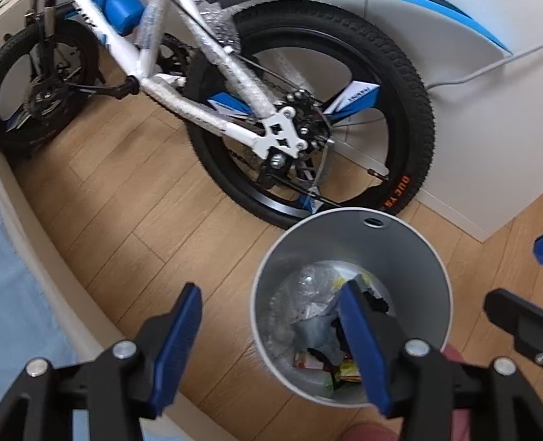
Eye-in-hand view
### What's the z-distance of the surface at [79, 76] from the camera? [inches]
~29.3 inches

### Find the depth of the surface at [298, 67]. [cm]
~48.3 centimeters

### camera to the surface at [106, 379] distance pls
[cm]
~6.2 centimeters

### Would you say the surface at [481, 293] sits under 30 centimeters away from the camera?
no

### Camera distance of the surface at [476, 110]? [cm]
~37.5 centimeters

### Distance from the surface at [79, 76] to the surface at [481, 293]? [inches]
~47.7 inches

